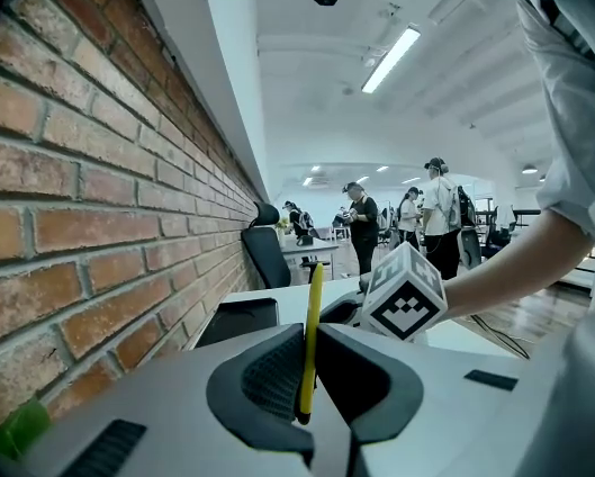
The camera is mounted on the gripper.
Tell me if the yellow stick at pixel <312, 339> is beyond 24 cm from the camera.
no

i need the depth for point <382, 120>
283 cm

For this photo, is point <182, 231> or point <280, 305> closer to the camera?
point <182, 231>

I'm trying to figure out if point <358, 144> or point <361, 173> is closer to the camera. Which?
point <358, 144>

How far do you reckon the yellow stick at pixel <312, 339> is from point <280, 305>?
46 cm

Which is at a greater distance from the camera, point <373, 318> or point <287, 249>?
point <287, 249>

